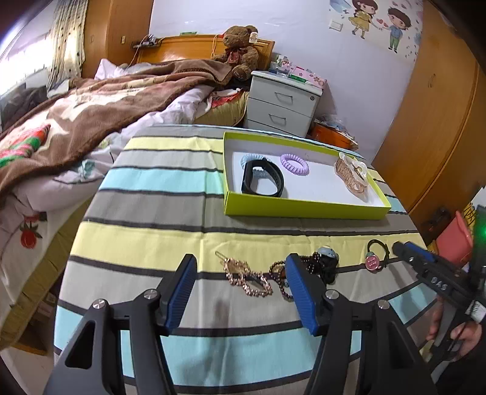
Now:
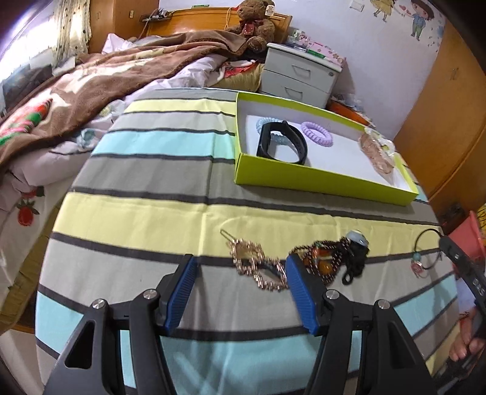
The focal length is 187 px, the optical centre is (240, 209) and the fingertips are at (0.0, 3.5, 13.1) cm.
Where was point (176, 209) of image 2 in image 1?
[179, 237]
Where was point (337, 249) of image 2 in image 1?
[311, 262]
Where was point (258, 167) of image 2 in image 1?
[242, 201]
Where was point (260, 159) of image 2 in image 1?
[243, 196]
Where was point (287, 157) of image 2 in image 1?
[267, 189]
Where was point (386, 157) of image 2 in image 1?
[358, 178]
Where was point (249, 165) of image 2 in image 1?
[235, 200]
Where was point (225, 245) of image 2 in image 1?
[219, 263]
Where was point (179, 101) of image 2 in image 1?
[173, 139]
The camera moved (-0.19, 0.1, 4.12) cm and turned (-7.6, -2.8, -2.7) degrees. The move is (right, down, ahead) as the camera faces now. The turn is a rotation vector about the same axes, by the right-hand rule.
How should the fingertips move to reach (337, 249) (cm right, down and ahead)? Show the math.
Match in image 1: (311, 262)
Lens distortion: too large to triangulate
Depth by eye ≈ 13.7 cm
Right of the camera ≈ 8.1 cm
Down from the camera ≈ 3.4 cm
From the fingertips = (right, down, depth) - fingertips = (8.1, 3.4, 13.7) - (0.0, 3.5, 13.1) = (8.1, -0.1, 0.6) cm
Between the fingers? no
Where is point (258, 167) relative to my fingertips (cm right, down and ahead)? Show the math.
Match in image 1: (242, 201)
Lens distortion: small
Without the rotation = (242, 201) rotated by (7.6, 2.8, 2.7) degrees = (252, 176)
Shift in y = 176 - 167 = 9 px, too small to triangulate
Depth by eye ≈ 15.2 cm
Right of the camera = (x - centre x) * depth / focal length = (258 - 240) * 15.2 / 187 = 1.5 cm
Down from the camera = (y - centre y) * depth / focal length = (167 - 209) * 15.2 / 187 = -3.4 cm
From the fingertips = (right, down, depth) - fingertips = (1.5, -3.4, 15.2) - (0.0, 3.5, 13.1) = (1.5, -6.9, 2.1) cm
Between the fingers? no
